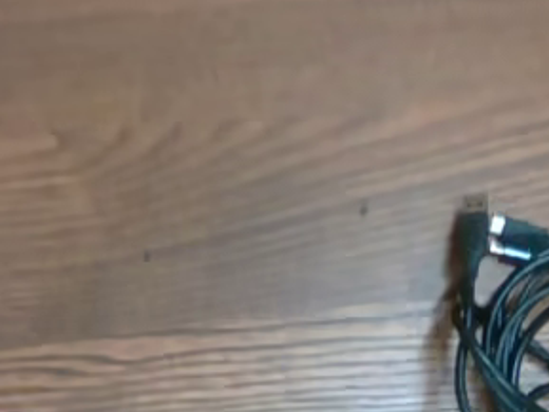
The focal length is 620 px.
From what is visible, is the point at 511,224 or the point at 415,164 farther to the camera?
the point at 415,164

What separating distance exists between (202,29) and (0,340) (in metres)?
0.214

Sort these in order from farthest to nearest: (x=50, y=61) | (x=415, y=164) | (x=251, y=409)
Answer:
1. (x=50, y=61)
2. (x=415, y=164)
3. (x=251, y=409)

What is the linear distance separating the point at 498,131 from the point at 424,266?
98 mm

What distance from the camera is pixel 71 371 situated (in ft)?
0.989

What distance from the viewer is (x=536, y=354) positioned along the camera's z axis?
0.924 feet

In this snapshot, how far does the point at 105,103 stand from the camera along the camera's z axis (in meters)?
0.374

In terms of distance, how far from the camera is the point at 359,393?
0.286 m

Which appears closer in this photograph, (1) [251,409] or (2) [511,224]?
(1) [251,409]

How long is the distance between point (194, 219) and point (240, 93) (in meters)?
0.085

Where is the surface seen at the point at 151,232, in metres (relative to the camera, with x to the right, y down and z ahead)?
(-0.063, 0.014, 0.333)

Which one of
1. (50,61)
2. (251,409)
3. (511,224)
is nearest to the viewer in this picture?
(251,409)

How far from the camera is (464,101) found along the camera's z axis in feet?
1.183

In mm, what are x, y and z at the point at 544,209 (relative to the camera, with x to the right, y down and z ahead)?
(148, 2, 324)

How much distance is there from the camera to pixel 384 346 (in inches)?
11.63

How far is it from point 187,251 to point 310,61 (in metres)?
0.141

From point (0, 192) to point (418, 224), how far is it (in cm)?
22.5

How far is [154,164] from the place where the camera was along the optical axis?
35.2 cm

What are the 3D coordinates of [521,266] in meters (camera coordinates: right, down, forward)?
(0.120, 0.029, 0.287)

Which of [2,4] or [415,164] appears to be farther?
[2,4]

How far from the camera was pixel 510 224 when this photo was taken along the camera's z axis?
312 millimetres

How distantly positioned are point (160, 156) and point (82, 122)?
5.2cm

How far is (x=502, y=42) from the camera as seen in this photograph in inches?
14.96
